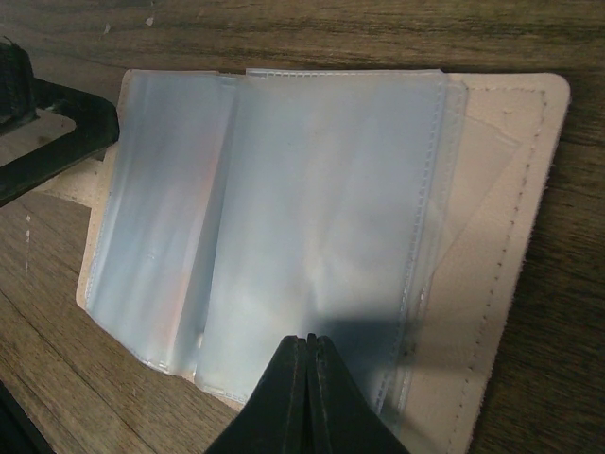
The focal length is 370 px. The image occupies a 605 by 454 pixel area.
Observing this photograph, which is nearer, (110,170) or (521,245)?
(521,245)

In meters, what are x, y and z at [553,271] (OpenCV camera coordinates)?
(0.054, 0.010, 0.077)

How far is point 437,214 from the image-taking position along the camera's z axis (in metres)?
0.082

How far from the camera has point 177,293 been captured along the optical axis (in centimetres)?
12.2

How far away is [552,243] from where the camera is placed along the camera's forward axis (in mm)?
78

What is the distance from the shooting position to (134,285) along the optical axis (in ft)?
0.437

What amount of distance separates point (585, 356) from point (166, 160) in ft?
0.418

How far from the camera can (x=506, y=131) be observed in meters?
0.076

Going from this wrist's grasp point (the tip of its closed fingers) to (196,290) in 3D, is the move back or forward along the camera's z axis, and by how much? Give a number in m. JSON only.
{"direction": "forward", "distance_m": 0.024}

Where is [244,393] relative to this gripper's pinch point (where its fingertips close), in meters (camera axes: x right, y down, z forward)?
(-0.018, 0.015, 0.013)

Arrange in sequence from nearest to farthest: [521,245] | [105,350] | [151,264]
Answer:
[521,245] < [151,264] < [105,350]

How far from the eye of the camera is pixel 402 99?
8.7 cm

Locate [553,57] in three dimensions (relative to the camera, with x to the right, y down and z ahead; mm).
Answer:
(56, -37, 80)

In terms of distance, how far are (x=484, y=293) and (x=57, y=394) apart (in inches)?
7.60

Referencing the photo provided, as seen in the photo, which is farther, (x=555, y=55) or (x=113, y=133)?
(x=113, y=133)

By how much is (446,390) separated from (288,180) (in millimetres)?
64

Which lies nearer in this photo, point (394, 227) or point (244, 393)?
point (394, 227)

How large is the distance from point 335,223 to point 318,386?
0.039m

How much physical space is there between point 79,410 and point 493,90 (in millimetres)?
197

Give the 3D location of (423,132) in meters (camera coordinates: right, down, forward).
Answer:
(0.028, -0.021, 0.084)

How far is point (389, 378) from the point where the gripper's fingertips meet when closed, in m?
0.021

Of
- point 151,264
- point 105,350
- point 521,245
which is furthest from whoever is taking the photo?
point 105,350

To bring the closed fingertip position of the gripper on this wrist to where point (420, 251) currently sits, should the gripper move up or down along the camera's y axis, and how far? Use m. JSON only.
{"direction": "up", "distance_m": 0.029}

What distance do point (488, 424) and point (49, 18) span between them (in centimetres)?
27.6

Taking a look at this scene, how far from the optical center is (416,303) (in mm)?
84

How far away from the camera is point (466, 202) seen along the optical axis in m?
0.080

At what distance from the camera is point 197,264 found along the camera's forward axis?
0.119m
